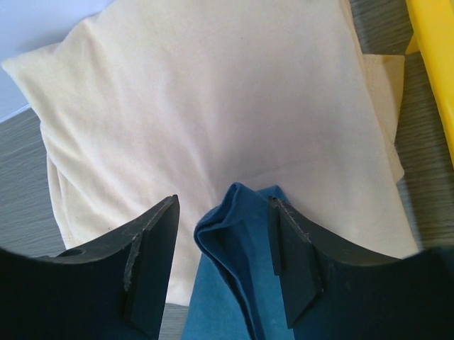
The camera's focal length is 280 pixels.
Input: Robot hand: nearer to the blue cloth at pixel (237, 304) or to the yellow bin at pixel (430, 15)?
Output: The blue cloth.
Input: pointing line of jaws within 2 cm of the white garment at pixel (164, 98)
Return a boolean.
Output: False
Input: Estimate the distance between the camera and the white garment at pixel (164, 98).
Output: 18.8 cm.
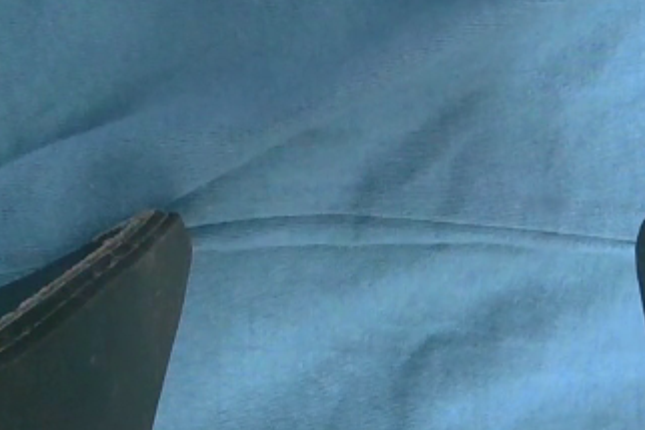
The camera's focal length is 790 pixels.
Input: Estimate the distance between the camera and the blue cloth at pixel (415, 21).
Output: 17.0 cm.
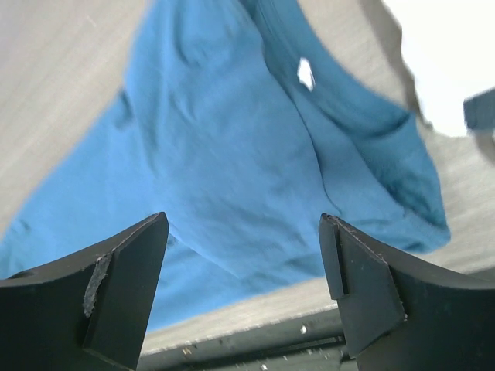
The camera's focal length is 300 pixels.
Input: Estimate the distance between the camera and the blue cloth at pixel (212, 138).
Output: 28.2 cm.
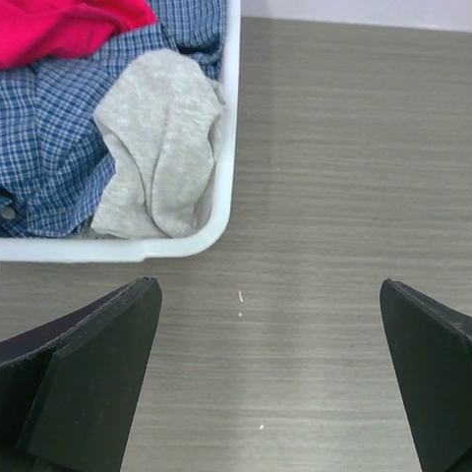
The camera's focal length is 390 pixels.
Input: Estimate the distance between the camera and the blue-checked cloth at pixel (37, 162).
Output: 29.1 cm.
